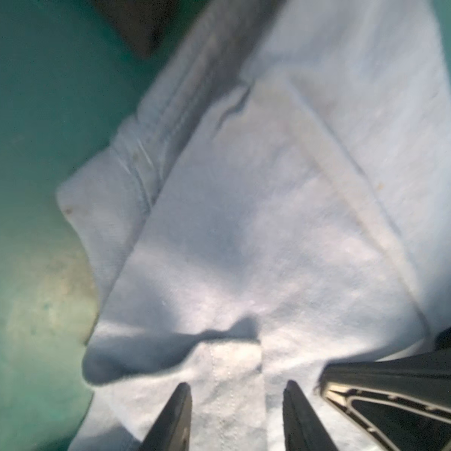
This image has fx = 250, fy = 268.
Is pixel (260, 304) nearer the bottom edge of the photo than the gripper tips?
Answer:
No.
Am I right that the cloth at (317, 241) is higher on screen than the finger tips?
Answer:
Yes.
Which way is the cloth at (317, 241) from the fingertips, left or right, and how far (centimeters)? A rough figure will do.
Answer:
My estimate is 4cm to the right.
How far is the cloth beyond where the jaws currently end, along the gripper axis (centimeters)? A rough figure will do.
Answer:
About 4cm.
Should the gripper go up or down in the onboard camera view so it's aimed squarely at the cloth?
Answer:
Shift up, then it points at the cloth.
